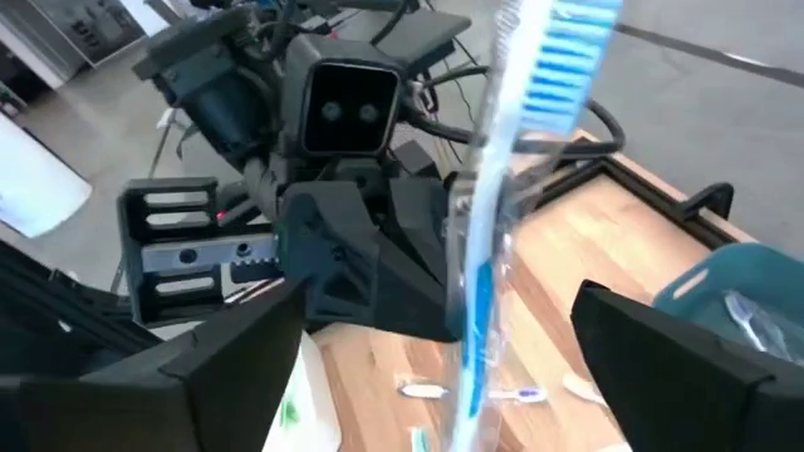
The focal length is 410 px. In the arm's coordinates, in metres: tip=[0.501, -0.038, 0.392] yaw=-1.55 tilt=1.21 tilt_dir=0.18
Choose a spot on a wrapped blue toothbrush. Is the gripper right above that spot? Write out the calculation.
Wrapped blue toothbrush: pixel (493, 237)
Spot straight below the gripper: (446, 306)
Offset right in the image ~ 0.018 m
Offset up in the image ~ 0.000 m
Image right, in the arm's axes = (cos(yaw), sin(yaw)) = (cos(-1.55), sin(-1.55)) = (0.021, -1.000)
Image up, in the arm's axes = (-sin(yaw), cos(yaw)) = (1.000, 0.021)
Move = offset right * image right + offset up * image up = 0.018 * (0.021, -1.000) + 0.000 * (1.000, 0.021) = (0.000, -0.018) m
Goal = tip + move = (0.501, -0.038) + (0.000, -0.018) = (0.501, -0.056) m
Length of the move = sqrt(0.000**2 + (-0.018)**2) = 0.018 m
Lined up (within 0.02 m)? 0.018 < 0.02, so yes
